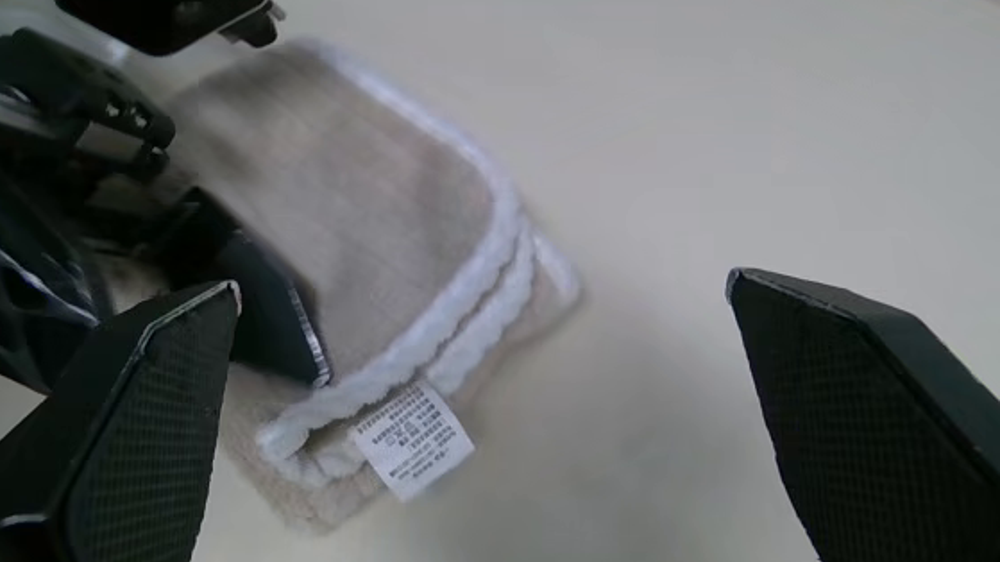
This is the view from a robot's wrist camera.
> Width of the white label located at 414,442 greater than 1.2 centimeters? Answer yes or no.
Yes
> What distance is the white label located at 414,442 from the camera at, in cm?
About 21.3 centimeters
